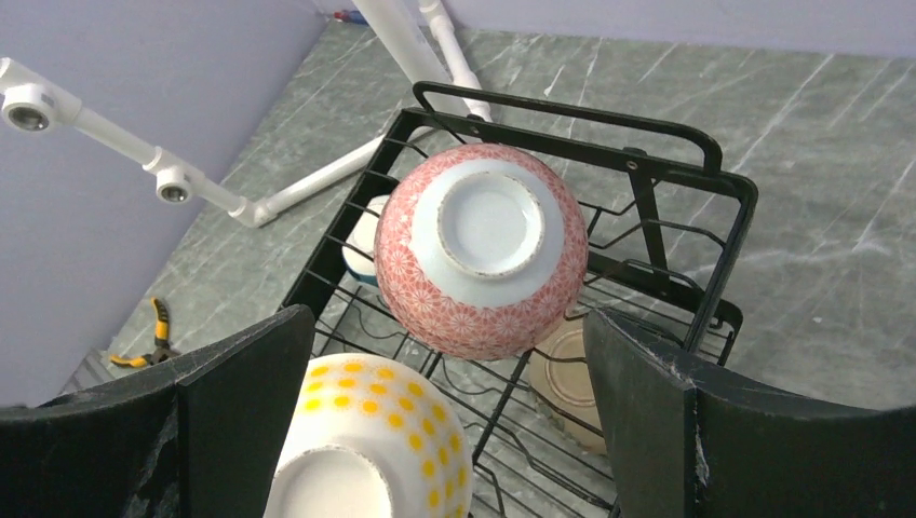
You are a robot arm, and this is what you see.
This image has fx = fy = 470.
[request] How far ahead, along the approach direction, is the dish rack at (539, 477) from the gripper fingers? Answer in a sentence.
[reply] Depth-wise, along the approach, the dish rack lies in front of the fingers by 0.03 m.
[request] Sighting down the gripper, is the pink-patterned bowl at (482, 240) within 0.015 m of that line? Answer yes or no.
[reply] No.
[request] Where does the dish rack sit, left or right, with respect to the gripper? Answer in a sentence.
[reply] To grasp the dish rack, the jaws have to slide right.
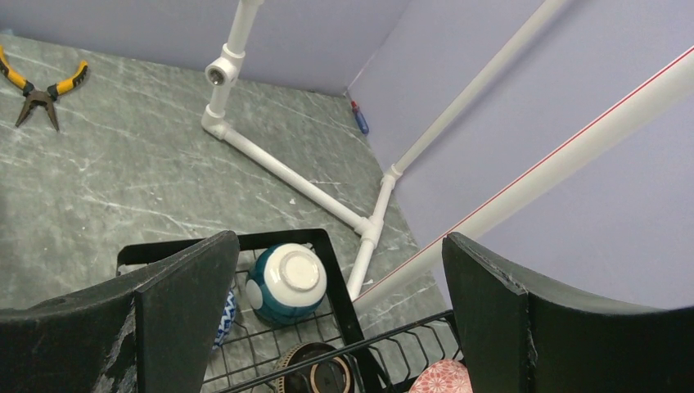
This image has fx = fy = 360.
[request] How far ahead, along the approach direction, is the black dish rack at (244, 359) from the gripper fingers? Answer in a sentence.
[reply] Depth-wise, along the approach, the black dish rack lies in front of the fingers by 0.05 m.
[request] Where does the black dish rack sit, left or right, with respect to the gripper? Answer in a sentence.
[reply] To grasp the black dish rack, the jaws have to slide left.
